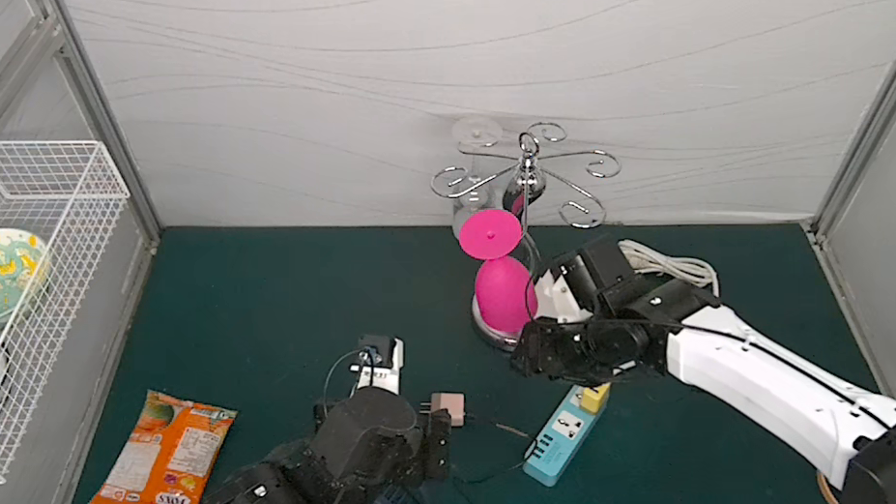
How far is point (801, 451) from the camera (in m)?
0.539
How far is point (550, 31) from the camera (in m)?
0.995
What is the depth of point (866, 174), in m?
1.155
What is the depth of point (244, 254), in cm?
120.6
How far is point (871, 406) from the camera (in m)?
0.507
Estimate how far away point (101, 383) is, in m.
1.098
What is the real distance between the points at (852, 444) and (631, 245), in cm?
72.8
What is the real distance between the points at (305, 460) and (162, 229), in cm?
82.8
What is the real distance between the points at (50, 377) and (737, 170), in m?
1.039
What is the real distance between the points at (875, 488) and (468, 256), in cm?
48.9
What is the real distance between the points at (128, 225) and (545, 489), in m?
0.838
